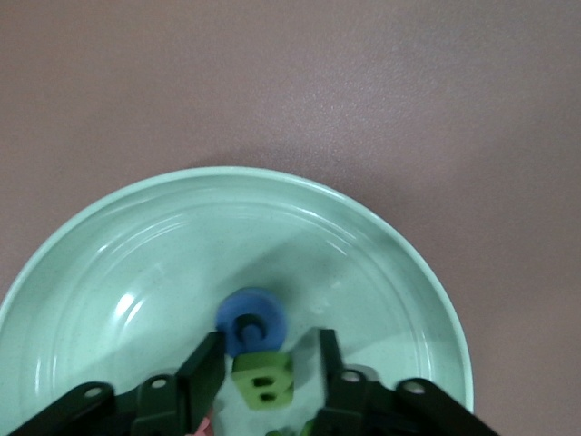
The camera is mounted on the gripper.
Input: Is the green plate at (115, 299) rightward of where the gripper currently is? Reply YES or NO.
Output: NO
